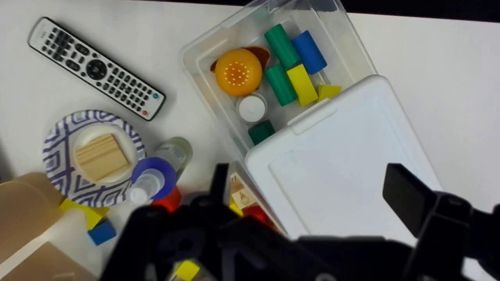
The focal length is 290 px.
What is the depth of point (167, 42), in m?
0.428
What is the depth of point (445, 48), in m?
0.455
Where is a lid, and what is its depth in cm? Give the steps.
Position in the image: (318, 163)
Endpoints: (278, 219), (419, 144)
Span in pixels = √((419 − 278)² + (219 − 144)²) = 160 px
Physical span ≈ 19.9 cm
Depth = focal length × physical span ÷ span in pixels = 290 × 19.9 ÷ 160 = 36.1 cm
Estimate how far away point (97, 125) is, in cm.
43.8
